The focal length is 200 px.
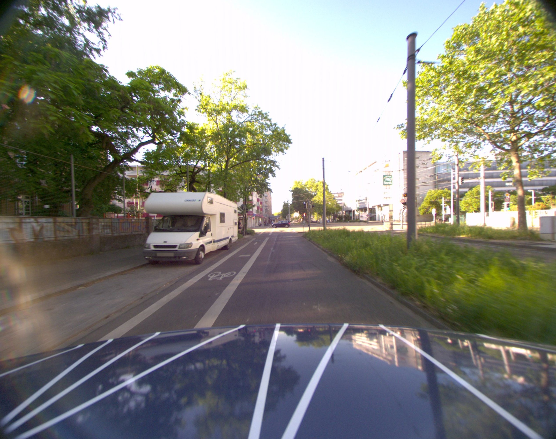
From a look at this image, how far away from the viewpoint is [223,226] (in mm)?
10373

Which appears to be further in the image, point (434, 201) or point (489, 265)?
point (434, 201)

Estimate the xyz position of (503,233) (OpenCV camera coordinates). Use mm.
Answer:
(13154, 826, 11676)

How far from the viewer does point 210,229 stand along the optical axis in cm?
881

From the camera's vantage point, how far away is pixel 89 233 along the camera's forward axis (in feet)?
30.1

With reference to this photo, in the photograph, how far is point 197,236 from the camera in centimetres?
755

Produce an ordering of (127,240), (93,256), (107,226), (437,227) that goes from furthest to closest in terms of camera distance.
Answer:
(437,227)
(127,240)
(107,226)
(93,256)

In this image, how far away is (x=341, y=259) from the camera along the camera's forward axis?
6775 mm

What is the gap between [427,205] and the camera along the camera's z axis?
2588 inches

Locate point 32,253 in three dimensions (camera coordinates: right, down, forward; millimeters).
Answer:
(-8658, 1216, 7077)

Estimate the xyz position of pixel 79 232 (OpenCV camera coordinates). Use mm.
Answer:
(-8700, 573, 8813)

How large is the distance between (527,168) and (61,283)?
24810 millimetres

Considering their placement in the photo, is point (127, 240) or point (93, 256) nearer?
point (93, 256)

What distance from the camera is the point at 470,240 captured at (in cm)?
1216

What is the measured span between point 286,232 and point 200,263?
65.9ft

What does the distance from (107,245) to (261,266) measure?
8.37 metres

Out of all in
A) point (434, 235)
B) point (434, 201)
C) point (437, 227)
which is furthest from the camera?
point (434, 201)

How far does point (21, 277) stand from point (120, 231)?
5154 mm

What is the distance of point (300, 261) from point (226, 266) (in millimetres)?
2929

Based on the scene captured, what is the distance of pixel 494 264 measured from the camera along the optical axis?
13.4 ft

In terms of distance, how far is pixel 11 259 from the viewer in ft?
21.4

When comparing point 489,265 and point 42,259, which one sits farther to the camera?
point 42,259

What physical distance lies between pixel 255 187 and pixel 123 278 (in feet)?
68.9
